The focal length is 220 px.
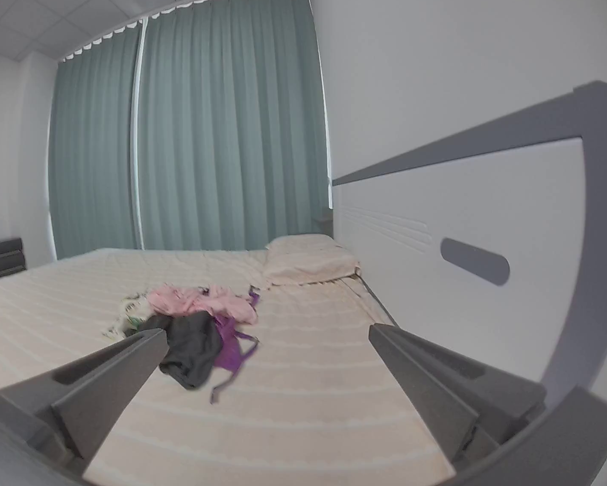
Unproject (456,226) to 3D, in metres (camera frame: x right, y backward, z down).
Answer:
(0.254, -0.336, -0.021)

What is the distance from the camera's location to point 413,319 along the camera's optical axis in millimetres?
486

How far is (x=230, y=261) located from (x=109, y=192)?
172.8 centimetres

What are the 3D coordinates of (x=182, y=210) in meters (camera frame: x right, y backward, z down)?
(-1.076, -1.774, -0.283)

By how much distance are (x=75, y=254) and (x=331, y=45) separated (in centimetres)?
334.6

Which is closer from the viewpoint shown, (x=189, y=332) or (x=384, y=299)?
(x=189, y=332)

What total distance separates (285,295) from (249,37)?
2183mm

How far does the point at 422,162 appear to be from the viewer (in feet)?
1.40

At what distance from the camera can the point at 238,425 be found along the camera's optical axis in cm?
31.0

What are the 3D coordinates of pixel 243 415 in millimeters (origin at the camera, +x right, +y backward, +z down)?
(-92, -333, 310)

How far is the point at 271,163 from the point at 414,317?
1595 millimetres

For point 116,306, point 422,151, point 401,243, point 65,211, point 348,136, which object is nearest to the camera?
point 422,151

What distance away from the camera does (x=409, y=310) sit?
50.9 cm

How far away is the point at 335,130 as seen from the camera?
4.259ft

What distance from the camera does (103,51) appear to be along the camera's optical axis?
1302 millimetres

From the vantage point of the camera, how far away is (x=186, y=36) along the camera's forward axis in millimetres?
1406

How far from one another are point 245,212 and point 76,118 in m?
2.41

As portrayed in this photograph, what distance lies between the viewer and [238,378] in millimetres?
421

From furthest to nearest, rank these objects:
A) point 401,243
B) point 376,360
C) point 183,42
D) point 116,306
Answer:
point 183,42
point 116,306
point 401,243
point 376,360

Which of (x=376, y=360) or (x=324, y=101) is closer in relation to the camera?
(x=376, y=360)

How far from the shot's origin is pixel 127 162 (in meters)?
1.64

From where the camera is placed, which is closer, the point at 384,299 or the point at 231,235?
the point at 384,299

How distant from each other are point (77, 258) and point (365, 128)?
6.713 ft
